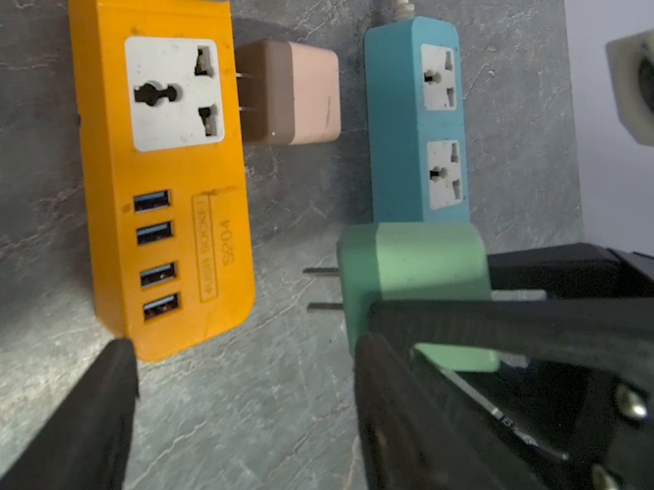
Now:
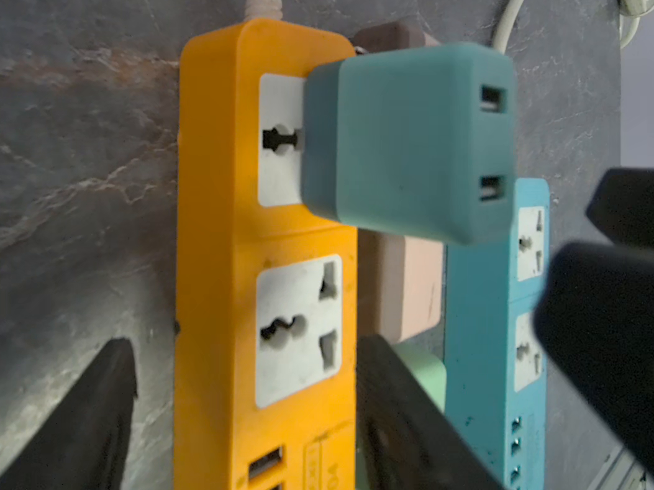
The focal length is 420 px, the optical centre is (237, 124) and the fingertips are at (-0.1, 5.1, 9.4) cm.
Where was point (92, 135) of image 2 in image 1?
out of view
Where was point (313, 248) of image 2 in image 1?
[183, 29]
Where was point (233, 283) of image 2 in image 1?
[101, 42]
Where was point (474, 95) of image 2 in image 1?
out of view
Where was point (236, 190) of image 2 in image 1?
out of view
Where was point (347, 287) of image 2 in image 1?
[225, 71]
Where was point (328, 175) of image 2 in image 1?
out of view
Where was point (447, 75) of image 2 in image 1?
out of view
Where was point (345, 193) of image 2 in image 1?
out of view
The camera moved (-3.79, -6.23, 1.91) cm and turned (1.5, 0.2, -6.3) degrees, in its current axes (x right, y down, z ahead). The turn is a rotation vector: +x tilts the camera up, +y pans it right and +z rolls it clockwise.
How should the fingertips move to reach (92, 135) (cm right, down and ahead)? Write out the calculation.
In image 1: out of view, so can't triangulate
Depth by eye ≈ 11.7 cm
Right of the camera = (x − centre x) × depth ÷ focal length = (92 − 237) × 11.7 ÷ 420 = -4.0 cm
Down from the camera = (y − centre y) × depth ÷ focal length = (135 − 124) × 11.7 ÷ 420 = 0.3 cm
Offset = (right, down, depth) − fingertips = (-4.0, 0.3, 11.7) − (-0.1, 5.1, 9.4) = (-3.9, -4.8, 2.3) cm
Would the fingertips close on that exact spot? no
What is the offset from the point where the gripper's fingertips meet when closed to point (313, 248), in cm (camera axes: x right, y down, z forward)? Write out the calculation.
In image 1: (183, 29)
Lens distortion: small
Corrected for the turn = (183, 29) rotated by (-1.5, -0.2, 6.3) degrees = (192, 35)
Disparity in y = 35 − 248 = -213 px
Pixels from centre = 35 − 124 = -89 px
Depth = (focal length × move down − pixels from centre × move ahead) ÷ disparity = (420 × (-6.23) − (-89) × 1.91) ÷ (-213) = (-2616.6 − (-169.99)) ÷ (-213) = -2446.61 ÷ (-213) = 11.5 cm
Right of the camera ≈ 2.1 cm
Down from the camera ≈ 3.2 cm
Offset = (right, down, depth) − fingertips = (2.1, 3.2, 11.5) − (-0.1, 5.1, 9.4) = (2.2, -1.9, 2.1) cm
Would the fingertips close on that exact spot? no
